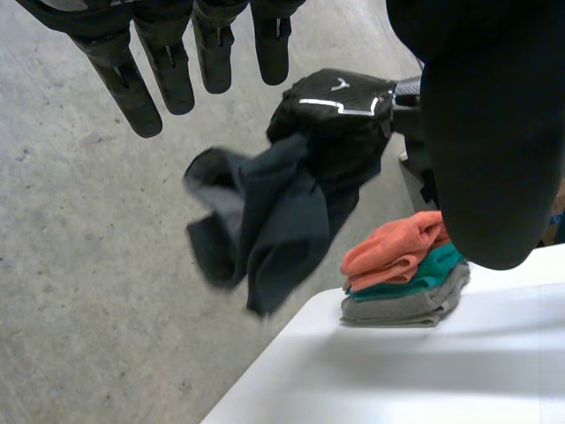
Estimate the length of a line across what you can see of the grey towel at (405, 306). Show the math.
Real size: about 21.5 cm
Endpoints: (350, 323), (461, 290)
Apparent size = sqrt((461 - 350)^2 + (323 - 290)^2) = 116 px
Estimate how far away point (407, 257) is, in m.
0.566
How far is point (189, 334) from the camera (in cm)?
68.9
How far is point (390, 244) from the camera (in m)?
0.584
